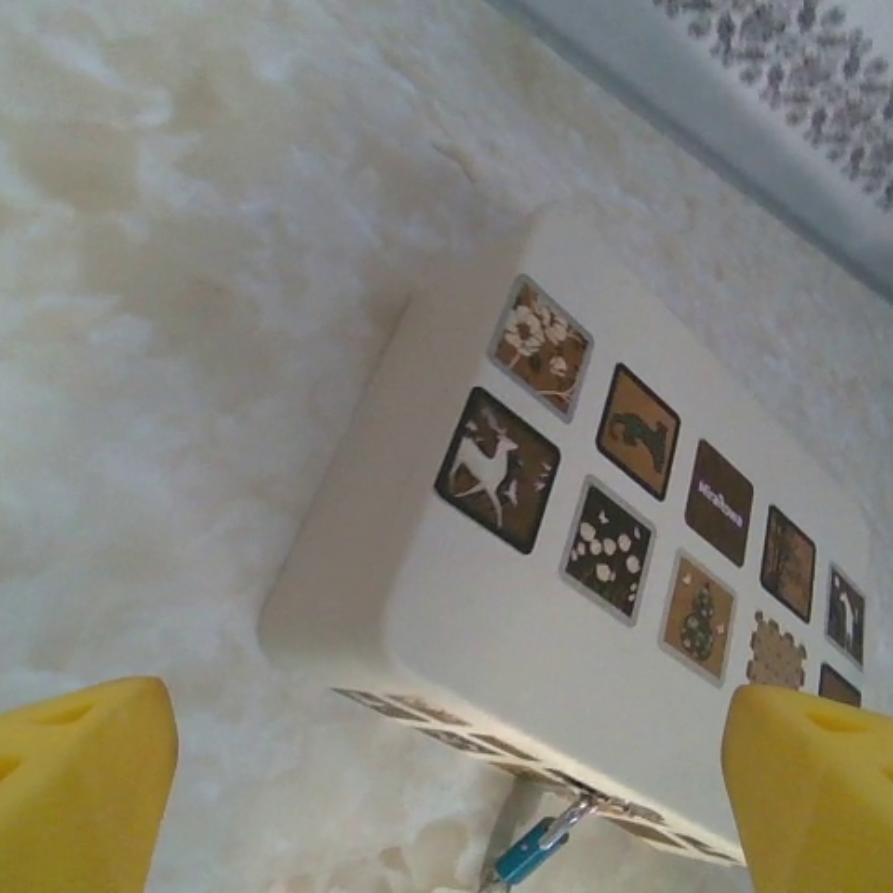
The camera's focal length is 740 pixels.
If the robot picked up the padlock, which way would it have to carry it in the image to reach the box @ x=605, y=559, down or up? up
Is my hand over to the left of the padlock? Reply YES or NO. YES
Would the fingertips end up short of the box @ x=605, y=559 if the gripper moved forward exactly 20 centimetres? Reply YES or NO. NO
are my fingertips left of the box @ x=605, y=559? Reply YES or NO. YES
